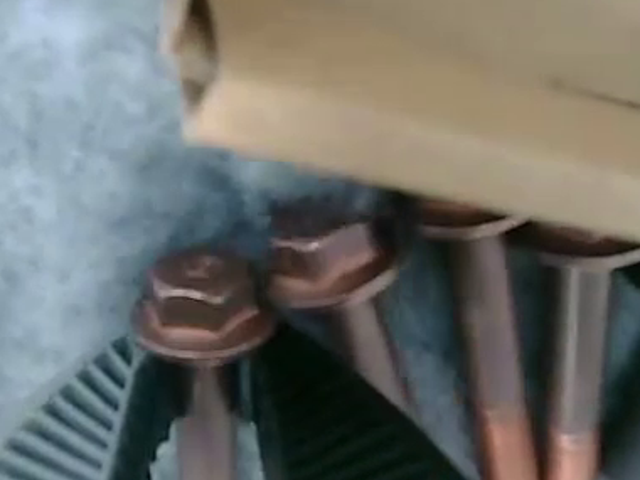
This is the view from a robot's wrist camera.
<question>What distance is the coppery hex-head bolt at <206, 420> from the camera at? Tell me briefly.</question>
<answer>Roughly 111 millimetres from the viewpoint.</answer>
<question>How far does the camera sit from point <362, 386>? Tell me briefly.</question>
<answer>Close to 104 millimetres.</answer>
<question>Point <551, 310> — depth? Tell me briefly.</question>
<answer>Roughly 115 millimetres from the viewpoint.</answer>
